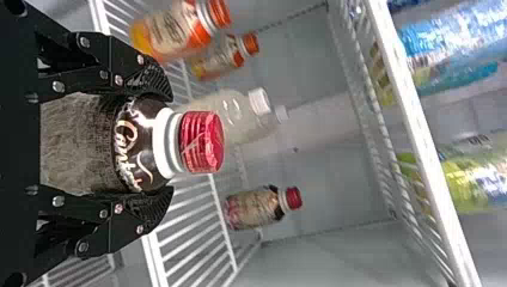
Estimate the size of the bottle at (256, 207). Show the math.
Actual size ≈ 12.9 cm
Edge pixels: (225, 215), (301, 196)
Size in the image = √((301 - 225)² + (215 - 196)²) = 78 px
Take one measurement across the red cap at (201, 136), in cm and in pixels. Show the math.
Actual size ≈ 3.8 cm
Edge pixels: (201, 111), (201, 172)
Size in the image = 172 - 111 = 61 px
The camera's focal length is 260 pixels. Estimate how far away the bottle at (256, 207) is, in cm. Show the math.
Depth = focal length × actual size / size in the image = 260 × 12.9 / 78 = 43.0 cm
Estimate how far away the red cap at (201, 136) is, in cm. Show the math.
Depth = focal length × actual size / size in the image = 260 × 3.8 / 61 = 16.2 cm
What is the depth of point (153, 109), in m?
0.155
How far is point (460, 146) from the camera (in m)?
0.342
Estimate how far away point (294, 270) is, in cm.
40.7
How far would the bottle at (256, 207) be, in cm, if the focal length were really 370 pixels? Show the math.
Depth = focal length × actual size / size in the image = 370 × 12.9 / 78 = 61.2 cm
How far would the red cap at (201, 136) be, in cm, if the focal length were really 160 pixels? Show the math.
Depth = focal length × actual size / size in the image = 160 × 3.8 / 61 = 10.0 cm
